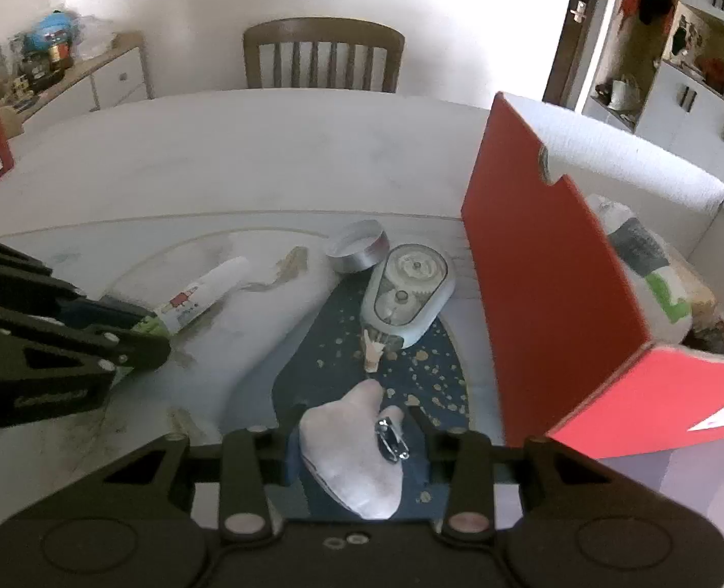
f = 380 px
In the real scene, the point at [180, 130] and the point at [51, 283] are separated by 32 centimeters, point to point.
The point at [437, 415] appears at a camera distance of 18 centimeters.
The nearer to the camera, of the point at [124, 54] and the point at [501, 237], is the point at [501, 237].
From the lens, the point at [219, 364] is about 19 centimeters away.
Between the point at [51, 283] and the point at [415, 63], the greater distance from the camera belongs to the point at [415, 63].
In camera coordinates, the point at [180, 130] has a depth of 39 centimeters.
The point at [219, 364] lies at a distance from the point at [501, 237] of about 18 centimeters.
